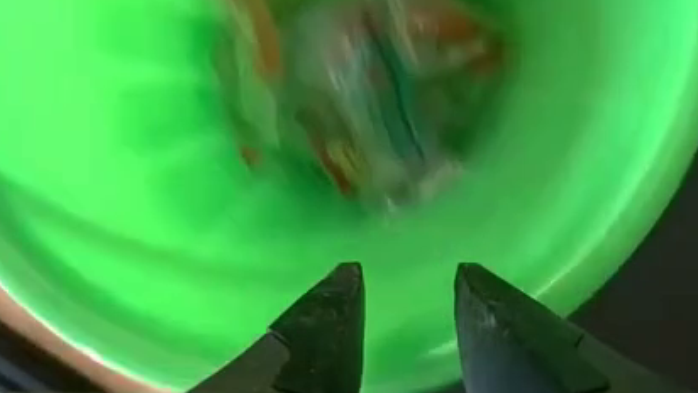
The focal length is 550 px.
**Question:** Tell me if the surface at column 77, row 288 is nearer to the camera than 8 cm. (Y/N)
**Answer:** N.

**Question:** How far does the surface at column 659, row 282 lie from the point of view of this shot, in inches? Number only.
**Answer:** 9.1

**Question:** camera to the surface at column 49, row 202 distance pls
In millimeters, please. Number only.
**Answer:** 134

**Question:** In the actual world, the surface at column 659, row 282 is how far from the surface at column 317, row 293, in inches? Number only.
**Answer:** 7.9

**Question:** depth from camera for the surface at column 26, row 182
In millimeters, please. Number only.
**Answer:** 131

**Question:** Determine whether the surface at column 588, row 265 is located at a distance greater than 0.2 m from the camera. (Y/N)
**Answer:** N.

